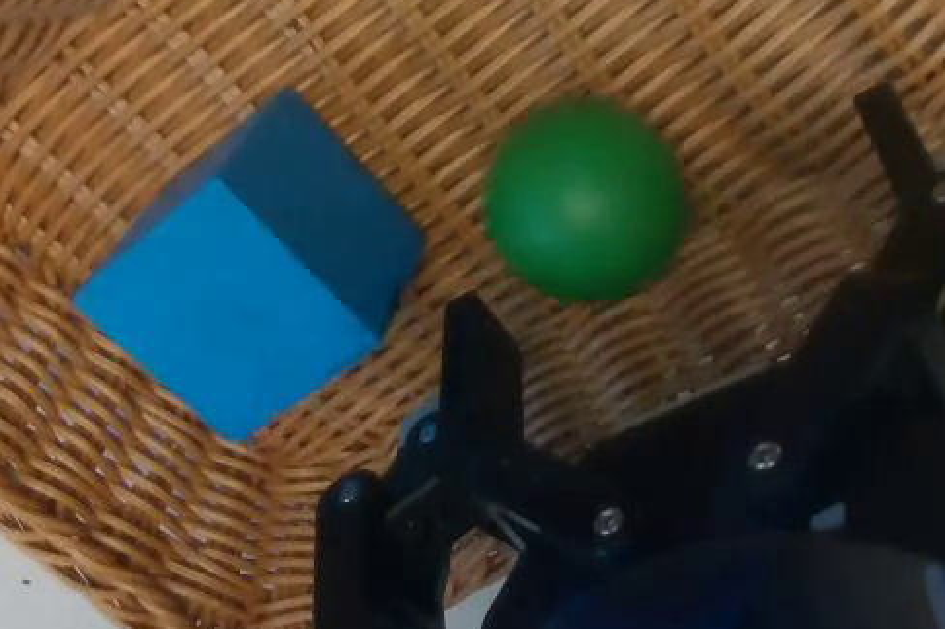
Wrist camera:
[request] If a robot correctly reported which side of the green ball the blue cube at (x=265, y=269) is on, what did it report, left or right?
[reply] Left.
[request] If the aim is to nudge the green ball so it ends up nearer the blue cube at (x=265, y=269), should the gripper contact the green ball on its right or left side from the camera's perspective?
[reply] Right.
